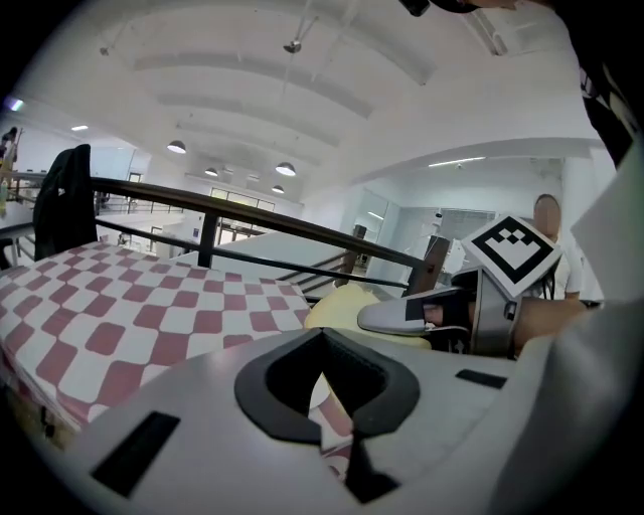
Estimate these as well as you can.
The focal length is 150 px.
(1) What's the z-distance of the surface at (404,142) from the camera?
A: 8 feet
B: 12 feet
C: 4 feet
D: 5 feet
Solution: D: 5 feet
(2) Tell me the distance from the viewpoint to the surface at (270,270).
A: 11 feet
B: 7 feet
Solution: B: 7 feet
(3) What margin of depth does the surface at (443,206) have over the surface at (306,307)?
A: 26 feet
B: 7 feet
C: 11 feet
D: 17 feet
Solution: B: 7 feet
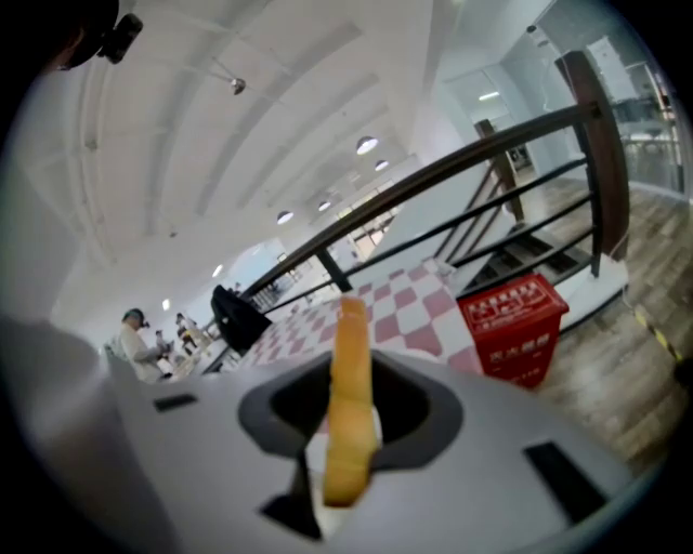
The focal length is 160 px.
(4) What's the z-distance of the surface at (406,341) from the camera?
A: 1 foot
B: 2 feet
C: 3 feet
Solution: A: 1 foot
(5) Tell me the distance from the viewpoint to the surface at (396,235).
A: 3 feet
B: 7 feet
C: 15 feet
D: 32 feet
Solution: B: 7 feet
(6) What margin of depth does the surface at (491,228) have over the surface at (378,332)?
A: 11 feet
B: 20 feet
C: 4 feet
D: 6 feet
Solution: C: 4 feet
